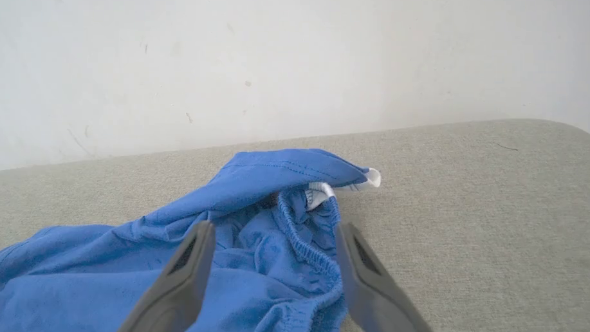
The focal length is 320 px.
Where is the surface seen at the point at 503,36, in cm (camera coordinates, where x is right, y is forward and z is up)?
(28.5, 47.0, 17.6)

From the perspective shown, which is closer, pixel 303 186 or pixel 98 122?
pixel 303 186

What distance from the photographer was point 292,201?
0.24 meters

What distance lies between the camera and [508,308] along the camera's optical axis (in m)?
0.19

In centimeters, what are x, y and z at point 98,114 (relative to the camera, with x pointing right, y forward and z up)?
(-37.7, 60.2, 9.9)

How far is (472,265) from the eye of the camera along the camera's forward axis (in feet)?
0.71

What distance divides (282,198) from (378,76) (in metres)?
0.35

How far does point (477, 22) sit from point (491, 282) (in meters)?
0.39

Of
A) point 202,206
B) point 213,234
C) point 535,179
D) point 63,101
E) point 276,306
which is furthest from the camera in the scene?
point 63,101

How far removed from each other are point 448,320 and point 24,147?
2.781ft

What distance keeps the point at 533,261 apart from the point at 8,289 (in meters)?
0.41

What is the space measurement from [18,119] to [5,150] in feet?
0.38

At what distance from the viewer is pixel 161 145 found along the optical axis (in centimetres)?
62.2

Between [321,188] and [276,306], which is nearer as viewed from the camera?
[276,306]

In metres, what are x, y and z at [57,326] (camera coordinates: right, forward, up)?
(-0.169, 0.197, -0.113)

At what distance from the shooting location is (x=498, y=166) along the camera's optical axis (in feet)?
1.04

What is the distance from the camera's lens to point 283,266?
204mm

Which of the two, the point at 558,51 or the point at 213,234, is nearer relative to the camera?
the point at 213,234

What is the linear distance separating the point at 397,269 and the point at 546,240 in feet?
0.37

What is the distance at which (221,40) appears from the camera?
20.12 inches

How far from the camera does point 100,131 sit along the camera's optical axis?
2.036 feet

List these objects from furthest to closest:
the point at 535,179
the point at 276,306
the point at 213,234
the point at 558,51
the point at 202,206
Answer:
the point at 558,51 → the point at 535,179 → the point at 202,206 → the point at 276,306 → the point at 213,234

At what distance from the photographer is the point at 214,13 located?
0.49 metres
